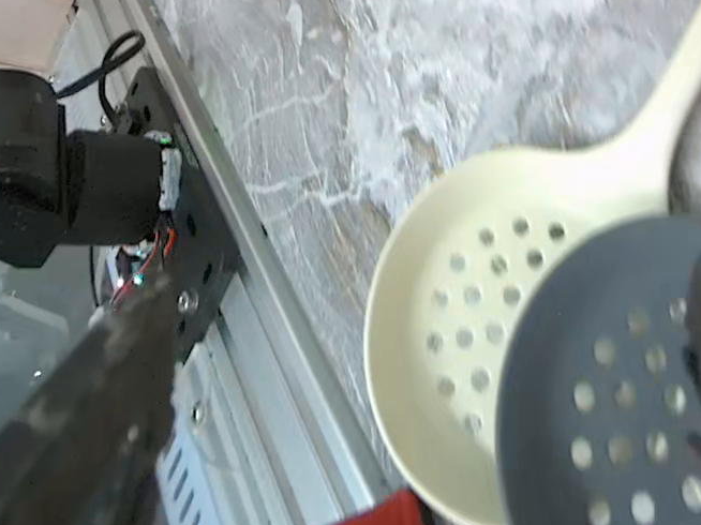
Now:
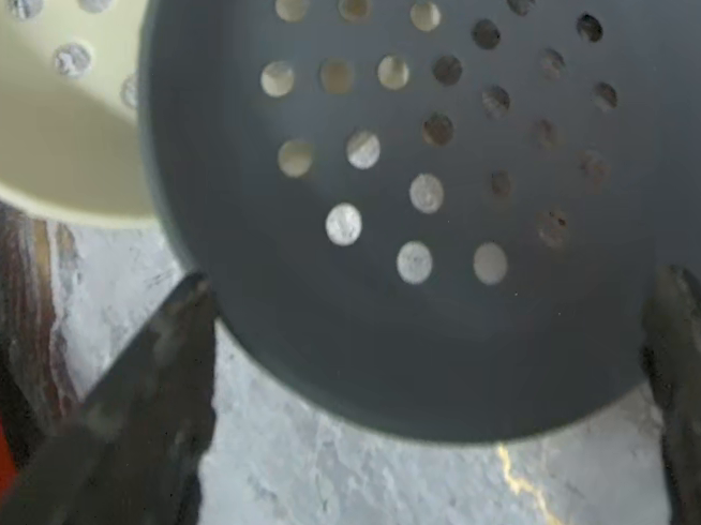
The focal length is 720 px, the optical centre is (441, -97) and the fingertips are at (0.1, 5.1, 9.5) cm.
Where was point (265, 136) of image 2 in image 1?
[578, 500]
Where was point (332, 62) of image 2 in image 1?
[615, 439]
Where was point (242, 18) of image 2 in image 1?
[555, 409]
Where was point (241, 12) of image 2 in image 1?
[554, 405]
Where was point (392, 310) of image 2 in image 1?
out of view
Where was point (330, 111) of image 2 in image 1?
[618, 478]
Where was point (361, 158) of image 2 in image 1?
[642, 513]
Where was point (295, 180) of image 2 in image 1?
out of view
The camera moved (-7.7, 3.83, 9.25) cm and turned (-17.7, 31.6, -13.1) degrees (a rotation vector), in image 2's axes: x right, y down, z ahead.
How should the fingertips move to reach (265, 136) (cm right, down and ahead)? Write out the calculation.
Same point in image 1: (578, 500)
Lens distortion: small
Without the rotation = (578, 500) rotated by (17.7, -31.6, 13.1) degrees = (72, 197)
Parallax in x = 72 - 265 = -193 px
Pixels from centre = 72 - 441 = -369 px
Depth = (focal length * move right - pixels from centre * move ahead) / parallax = (720 * (-7.7) - (-369) * 9.25) / (-193) = (-5544 - (-3413.25)) / (-193) = -2130.75 / (-193) = 11.0 cm
Right of the camera ~ -2.7 cm
Down from the camera ~ 3.3 cm
Offset = (right, down, depth) - fingertips = (-2.7, 3.3, 11.0) - (0.1, 5.1, 9.5) = (-2.8, -1.8, 1.5) cm
Between the fingers? no
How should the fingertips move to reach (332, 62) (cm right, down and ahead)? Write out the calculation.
Same point in image 1: (615, 439)
Lens distortion: small
Without the rotation = (615, 439) rotated by (17.7, -31.6, 13.1) degrees = (119, 148)
Parallax in x = 119 - 332 = -213 px
Pixels from centre = 119 - 441 = -322 px
Depth = (focal length * move right - pixels from centre * move ahead) / parallax = (720 * (-7.7) - (-322) * 9.25) / (-213) = (-5544 - (-2978.5)) / (-213) = -2565.5 / (-213) = 12.0 cm
Right of the camera ~ -1.8 cm
Down from the camera ~ 2.5 cm
Offset = (right, down, depth) - fingertips = (-1.8, 2.5, 12.0) - (0.1, 5.1, 9.5) = (-1.9, -2.6, 2.5) cm
Between the fingers? no
